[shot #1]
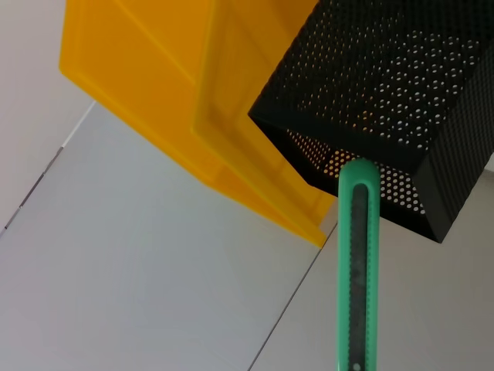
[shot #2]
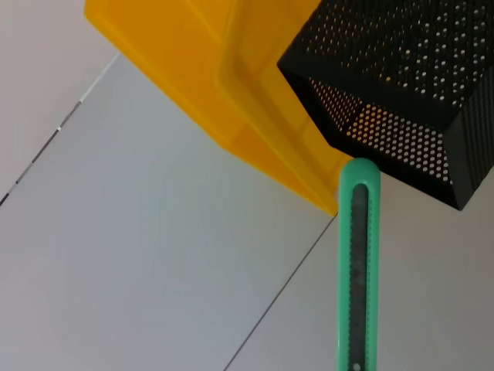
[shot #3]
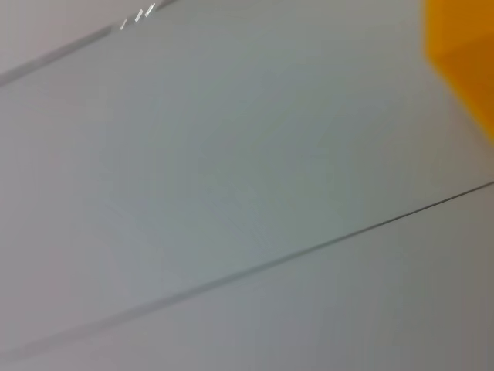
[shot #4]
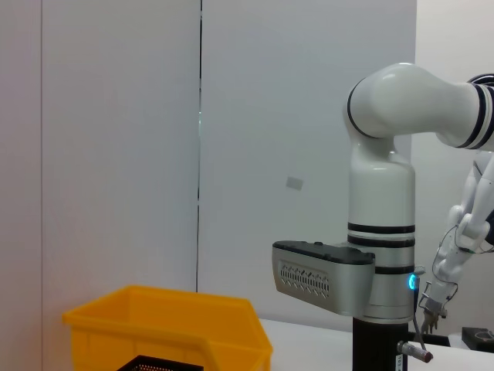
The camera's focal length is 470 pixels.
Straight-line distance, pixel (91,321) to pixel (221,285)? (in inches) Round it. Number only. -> 17
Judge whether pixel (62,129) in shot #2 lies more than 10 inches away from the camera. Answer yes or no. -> Yes
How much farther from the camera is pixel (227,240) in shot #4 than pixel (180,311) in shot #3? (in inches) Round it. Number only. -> 20
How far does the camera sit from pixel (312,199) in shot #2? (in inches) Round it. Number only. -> 15
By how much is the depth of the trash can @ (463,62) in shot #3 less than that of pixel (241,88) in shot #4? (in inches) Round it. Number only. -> 20
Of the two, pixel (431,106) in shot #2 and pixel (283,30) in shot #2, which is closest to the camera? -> pixel (431,106) in shot #2
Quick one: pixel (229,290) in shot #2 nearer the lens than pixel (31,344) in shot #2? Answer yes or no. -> Yes
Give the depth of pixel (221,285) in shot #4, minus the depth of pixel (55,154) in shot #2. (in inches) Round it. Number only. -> 12
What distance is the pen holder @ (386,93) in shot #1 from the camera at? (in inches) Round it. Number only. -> 6
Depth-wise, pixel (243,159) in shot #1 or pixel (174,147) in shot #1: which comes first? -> pixel (243,159) in shot #1
